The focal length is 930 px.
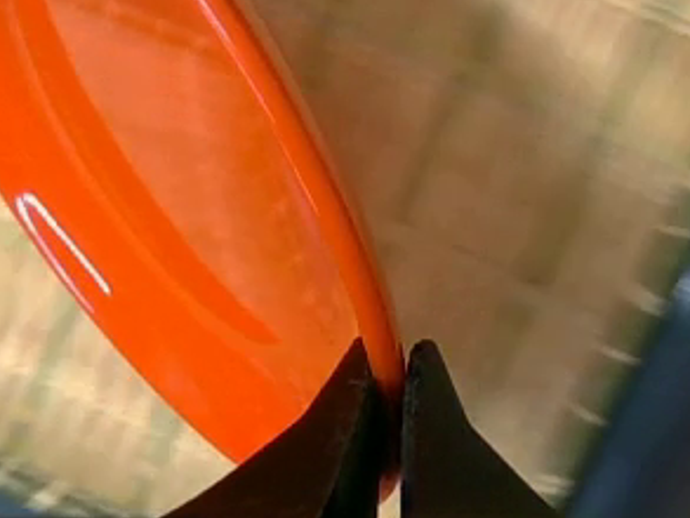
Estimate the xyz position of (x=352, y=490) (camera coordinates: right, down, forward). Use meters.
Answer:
(0.001, 0.022, 0.089)

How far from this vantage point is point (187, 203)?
187 millimetres

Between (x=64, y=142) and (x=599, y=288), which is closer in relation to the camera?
(x=64, y=142)

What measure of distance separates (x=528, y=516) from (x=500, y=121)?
0.145 metres

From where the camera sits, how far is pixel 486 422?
229 mm

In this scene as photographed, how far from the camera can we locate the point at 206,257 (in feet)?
0.621

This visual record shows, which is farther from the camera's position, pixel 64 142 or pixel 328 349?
pixel 64 142

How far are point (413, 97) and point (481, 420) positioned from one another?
8.1cm

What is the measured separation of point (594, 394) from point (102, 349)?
12.2 cm

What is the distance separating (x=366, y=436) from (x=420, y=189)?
123 mm

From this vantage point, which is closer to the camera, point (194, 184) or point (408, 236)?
point (194, 184)

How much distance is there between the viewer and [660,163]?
0.206 metres

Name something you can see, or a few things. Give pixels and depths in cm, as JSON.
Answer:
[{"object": "plate", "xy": [109, 104], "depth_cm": 18.6}, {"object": "mat", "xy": [604, 78], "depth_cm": 20.4}]

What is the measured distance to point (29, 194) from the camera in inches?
7.77

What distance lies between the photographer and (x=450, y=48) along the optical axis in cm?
21.1

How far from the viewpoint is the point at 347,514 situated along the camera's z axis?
8.3cm

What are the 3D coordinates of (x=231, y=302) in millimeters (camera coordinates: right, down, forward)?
(-22, 9, 189)

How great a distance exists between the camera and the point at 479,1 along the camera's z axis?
0.681ft
